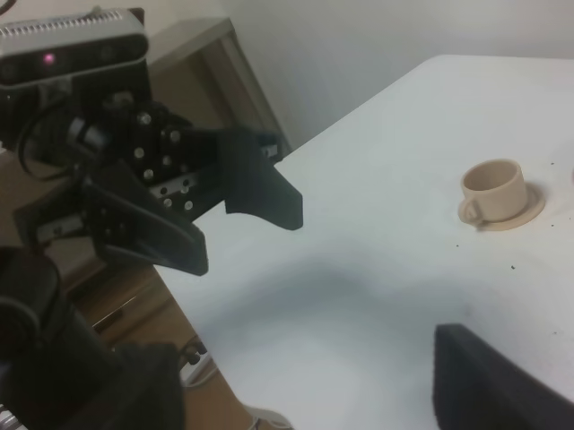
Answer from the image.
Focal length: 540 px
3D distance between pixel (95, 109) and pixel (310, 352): 11.0in.
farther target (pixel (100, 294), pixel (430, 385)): Pixel (100, 294).
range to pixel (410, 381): 15.7in.
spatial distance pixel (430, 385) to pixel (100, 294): 72.9in.
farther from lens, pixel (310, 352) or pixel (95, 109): Pixel (310, 352).
